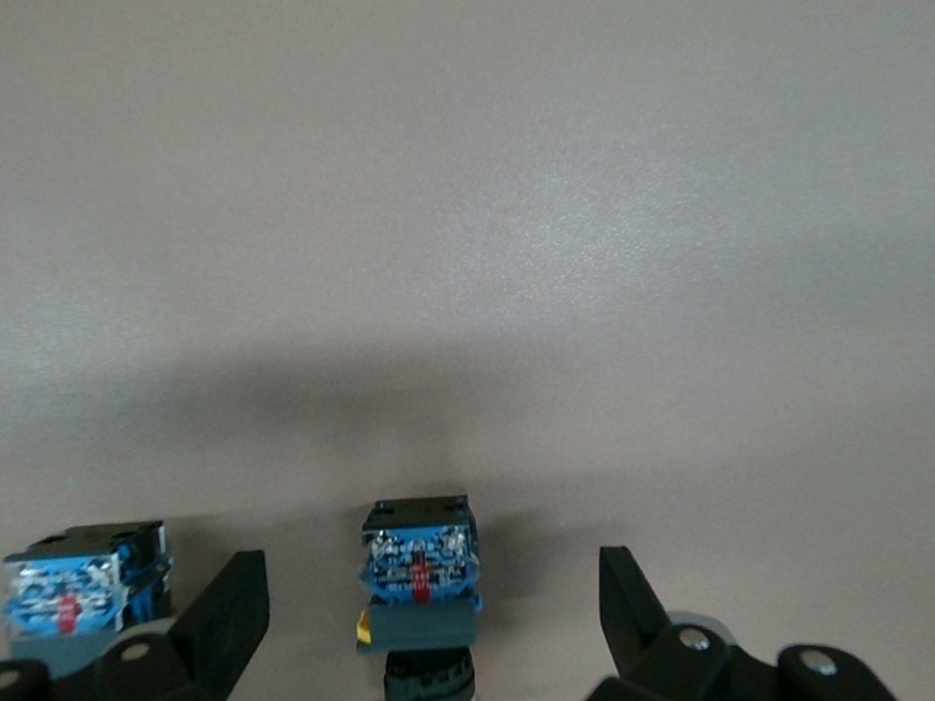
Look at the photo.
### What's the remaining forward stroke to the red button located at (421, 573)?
Approx. 7 mm.

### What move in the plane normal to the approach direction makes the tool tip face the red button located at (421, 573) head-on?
4 mm left / 8 mm down.

